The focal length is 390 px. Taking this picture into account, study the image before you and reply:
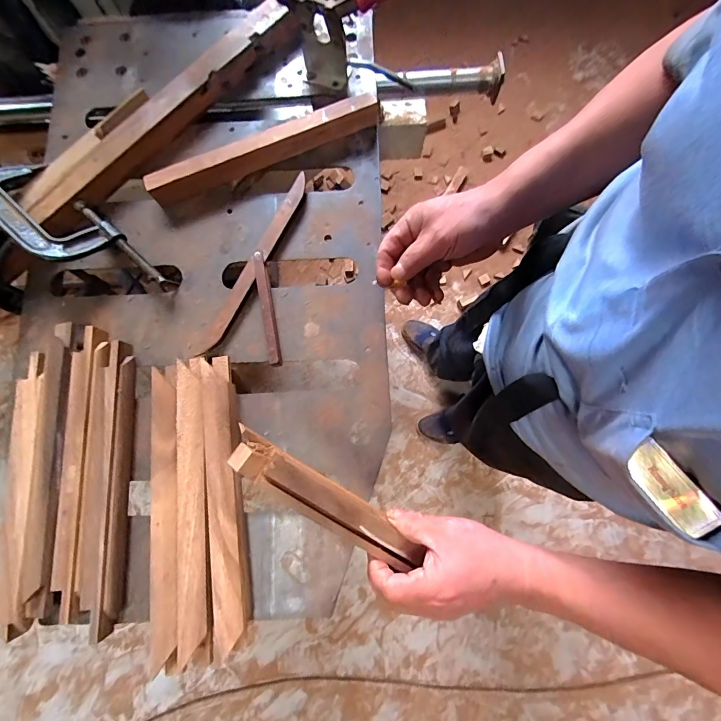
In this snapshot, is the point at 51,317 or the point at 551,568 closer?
the point at 551,568

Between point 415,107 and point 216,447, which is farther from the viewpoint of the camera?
point 415,107

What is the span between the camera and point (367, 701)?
116.7 centimetres

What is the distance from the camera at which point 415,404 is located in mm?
1335

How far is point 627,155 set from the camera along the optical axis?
345 millimetres

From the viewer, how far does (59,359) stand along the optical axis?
0.500m

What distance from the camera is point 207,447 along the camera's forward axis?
467mm

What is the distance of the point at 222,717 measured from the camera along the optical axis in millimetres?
1162

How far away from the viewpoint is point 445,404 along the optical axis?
132.4 cm

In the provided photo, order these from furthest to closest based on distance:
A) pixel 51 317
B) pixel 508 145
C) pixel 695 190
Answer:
pixel 508 145 > pixel 51 317 > pixel 695 190

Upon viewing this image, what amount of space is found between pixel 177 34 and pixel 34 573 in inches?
32.14

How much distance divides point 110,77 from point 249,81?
0.763 feet

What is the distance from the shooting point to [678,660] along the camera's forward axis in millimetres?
284

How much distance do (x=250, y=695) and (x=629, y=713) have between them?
1.146 m

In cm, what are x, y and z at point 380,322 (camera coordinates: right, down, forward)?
(2.7, -5.2, 52.7)

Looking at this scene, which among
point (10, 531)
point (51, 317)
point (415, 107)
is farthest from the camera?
point (415, 107)

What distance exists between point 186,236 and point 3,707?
1.613 metres

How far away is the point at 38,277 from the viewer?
1.811 feet

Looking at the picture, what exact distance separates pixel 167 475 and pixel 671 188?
1.727ft

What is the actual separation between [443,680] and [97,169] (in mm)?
1531

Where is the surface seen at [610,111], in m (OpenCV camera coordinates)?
(0.214, -0.213, 0.331)

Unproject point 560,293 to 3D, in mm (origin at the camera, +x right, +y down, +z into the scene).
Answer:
(160, -54, 310)

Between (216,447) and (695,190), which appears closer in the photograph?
(695,190)
